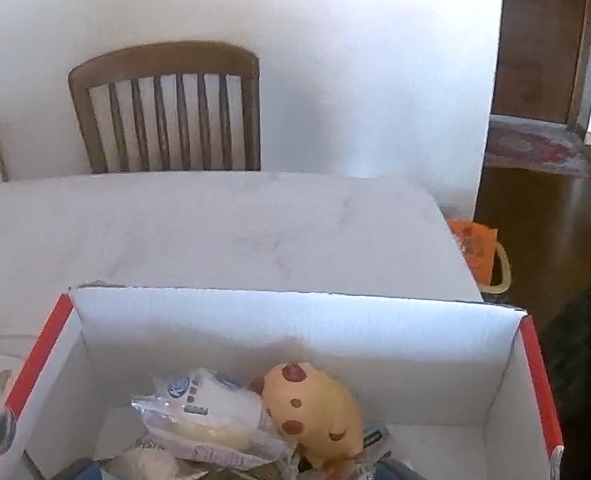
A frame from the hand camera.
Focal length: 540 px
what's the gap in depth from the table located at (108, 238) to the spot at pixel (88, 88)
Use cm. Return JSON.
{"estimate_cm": 62.0}

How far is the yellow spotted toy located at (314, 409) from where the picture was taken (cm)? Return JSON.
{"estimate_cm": 27.9}

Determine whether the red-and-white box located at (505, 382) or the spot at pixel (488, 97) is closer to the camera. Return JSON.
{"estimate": "red-and-white box located at (505, 382)"}

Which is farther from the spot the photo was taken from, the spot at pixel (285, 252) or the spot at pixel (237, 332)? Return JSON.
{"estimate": "spot at pixel (285, 252)"}

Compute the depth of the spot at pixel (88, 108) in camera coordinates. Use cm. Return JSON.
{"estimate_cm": 119.1}

